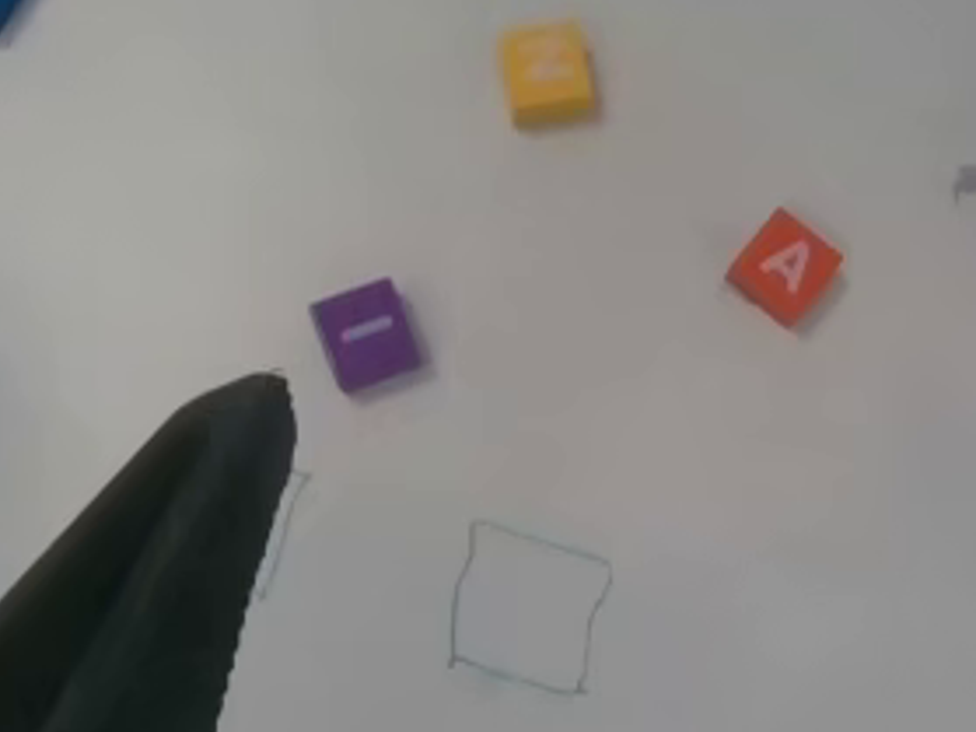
Would the purple block at 362,316 go between two walls 0.012 m apart?
A. Yes
B. No
Answer:
B. No
Can you tell how far the purple block at 362,316 is from the camera?
A. 0.384 m
B. 0.207 m
Answer:
A. 0.384 m
